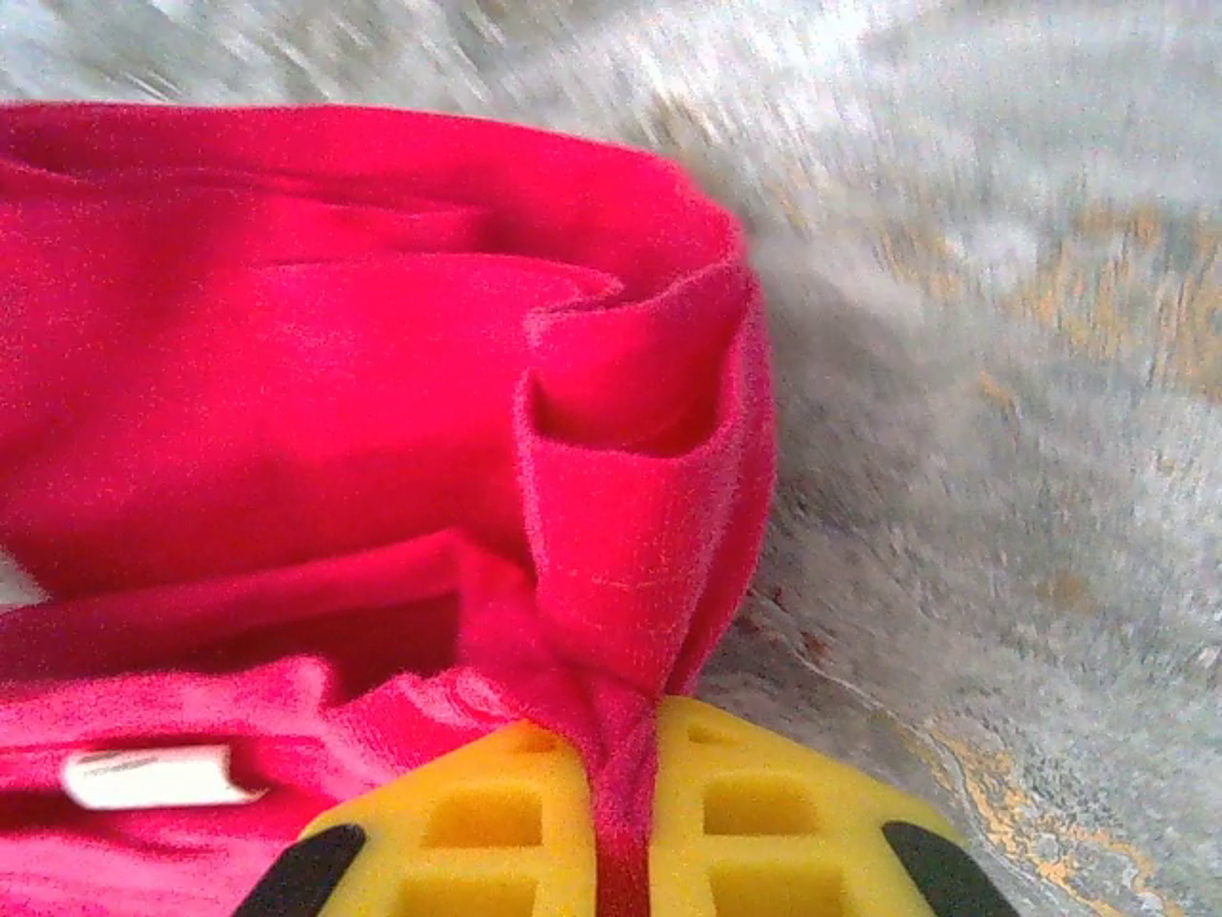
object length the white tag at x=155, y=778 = 2.4 cm
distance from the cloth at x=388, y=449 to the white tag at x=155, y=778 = 6.3 cm
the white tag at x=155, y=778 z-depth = 11.3 cm
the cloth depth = 13.7 cm
